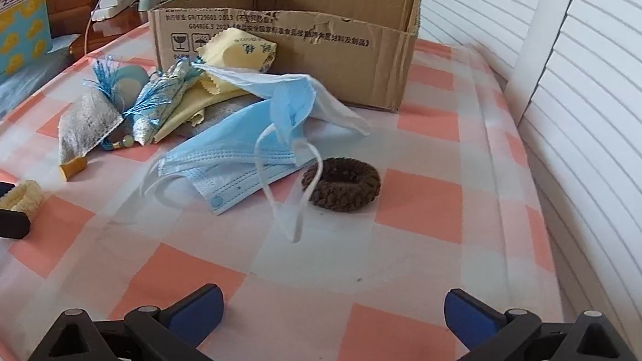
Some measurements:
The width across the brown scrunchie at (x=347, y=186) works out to 1.5 inches.
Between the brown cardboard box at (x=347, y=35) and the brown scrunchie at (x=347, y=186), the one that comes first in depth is the brown scrunchie.
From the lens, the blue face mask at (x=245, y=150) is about 8.4 inches away.
